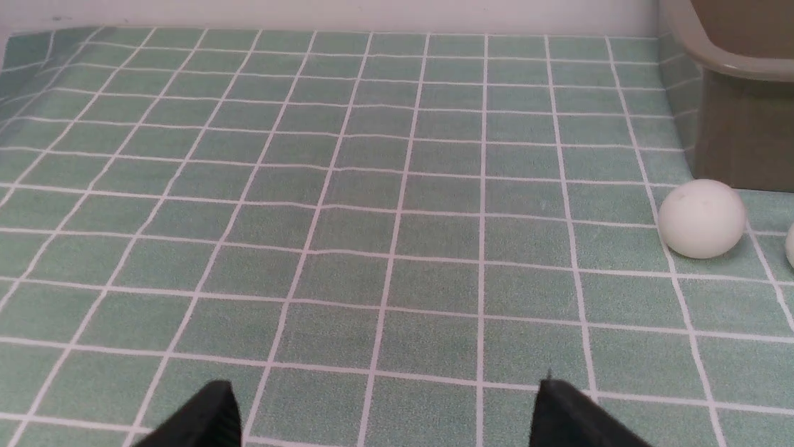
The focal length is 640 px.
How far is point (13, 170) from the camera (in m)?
0.404
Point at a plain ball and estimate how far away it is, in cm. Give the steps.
Pixel: (703, 209)
Opposite edges: (702, 179), (702, 258)
Apparent size = 258 - 179 = 79 px
Actual size ≈ 4.0 cm
Distance = focal length * actual size / apparent size = 640 * 4.0 / 79 = 32.4 cm
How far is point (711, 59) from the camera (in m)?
0.303
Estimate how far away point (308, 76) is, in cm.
48.6
